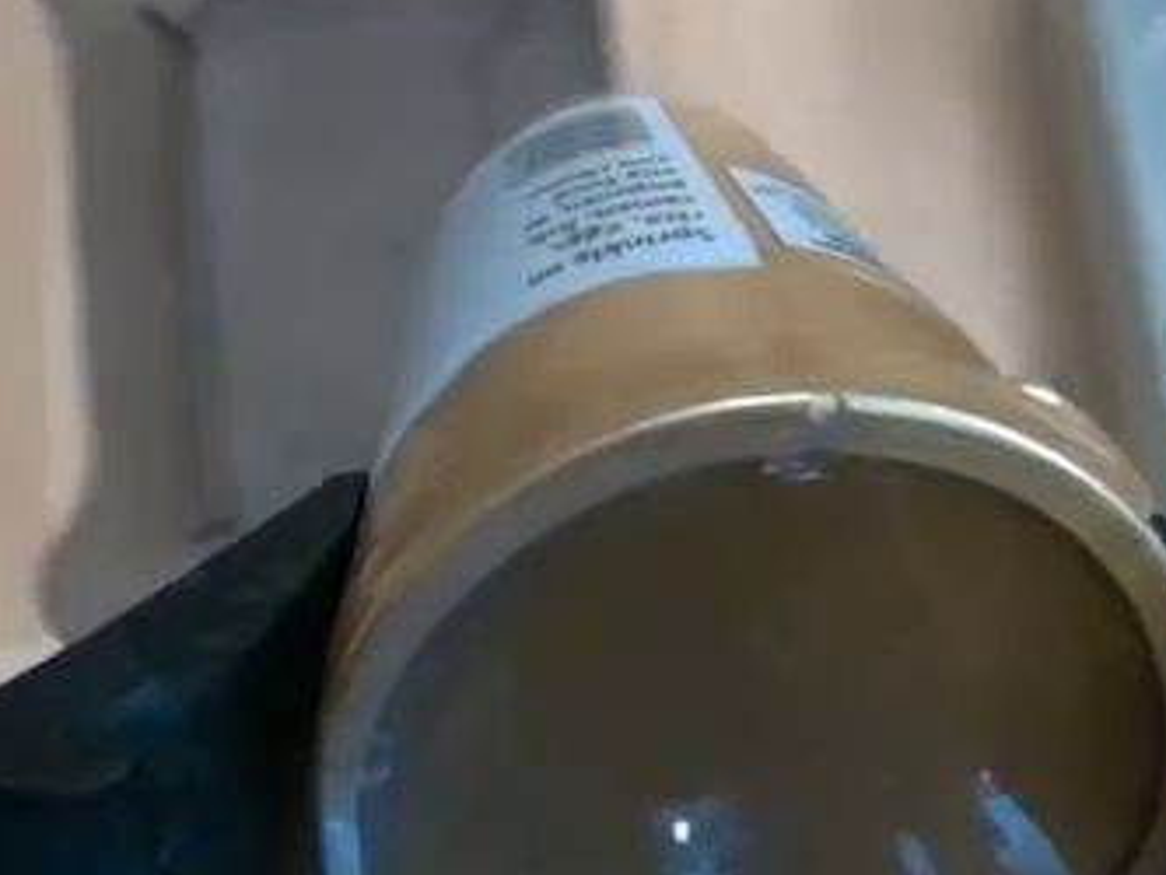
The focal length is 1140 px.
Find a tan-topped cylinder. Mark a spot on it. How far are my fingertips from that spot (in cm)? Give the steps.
Where the fingertips would meet: pixel (711, 526), depth ≈ 10.9 cm
Tan-topped cylinder: pixel (768, 677), depth ≈ 6.9 cm
Forward = object depth - fingertip depth = 6.9 - 10.9 = -4.0 cm
Right of the fingertips ≈ 0.0 cm
Down from the fingertips ≈ 0.2 cm
Distance = √(forward² + right² + down²) = √((-4.0)² + 0.0² + 0.2²) = 4.0 cm
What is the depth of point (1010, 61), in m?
0.311
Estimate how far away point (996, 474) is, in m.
0.064
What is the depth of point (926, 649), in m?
0.069
